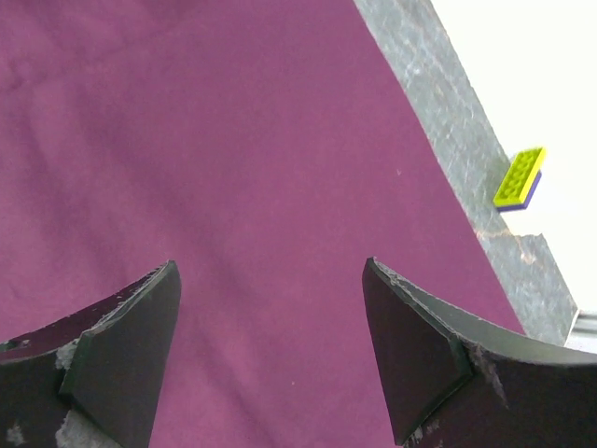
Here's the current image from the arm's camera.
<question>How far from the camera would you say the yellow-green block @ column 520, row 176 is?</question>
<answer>47.9 centimeters or so.</answer>
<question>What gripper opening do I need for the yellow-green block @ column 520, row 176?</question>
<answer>It measures about 3.8 centimeters.</answer>
